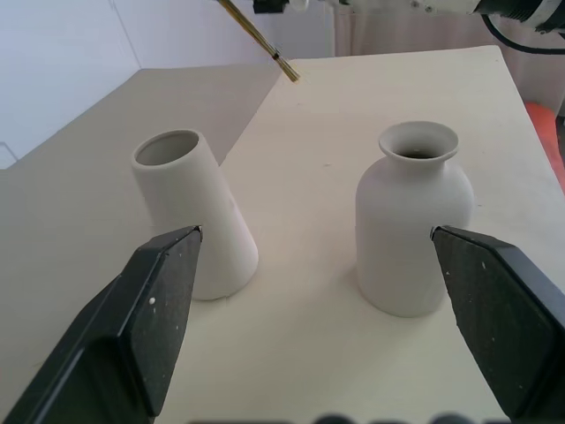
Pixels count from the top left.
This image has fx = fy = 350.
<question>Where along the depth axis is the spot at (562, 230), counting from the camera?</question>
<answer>About 30.9 cm from the camera.</answer>
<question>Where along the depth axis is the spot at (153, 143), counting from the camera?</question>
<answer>About 26.8 cm from the camera.</answer>
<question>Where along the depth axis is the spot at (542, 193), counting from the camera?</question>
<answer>About 34.6 cm from the camera.</answer>
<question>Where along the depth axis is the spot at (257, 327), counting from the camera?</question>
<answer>About 28.9 cm from the camera.</answer>
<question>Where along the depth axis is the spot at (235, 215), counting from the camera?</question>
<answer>About 29.2 cm from the camera.</answer>
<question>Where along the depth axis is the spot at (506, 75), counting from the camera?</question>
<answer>About 55.2 cm from the camera.</answer>
